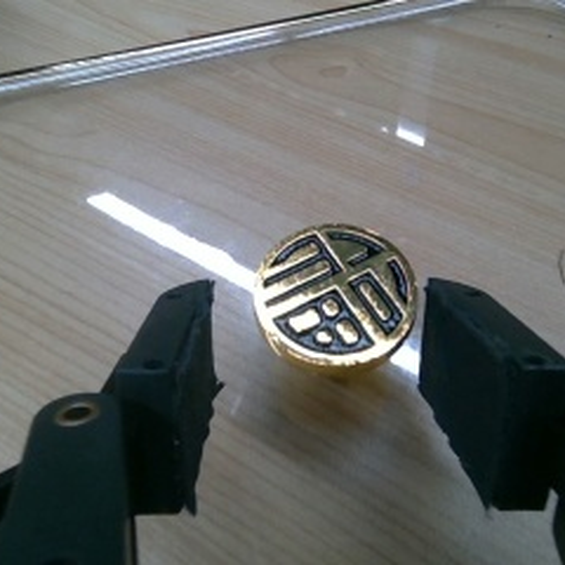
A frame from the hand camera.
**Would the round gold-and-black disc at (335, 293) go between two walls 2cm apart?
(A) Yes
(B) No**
B

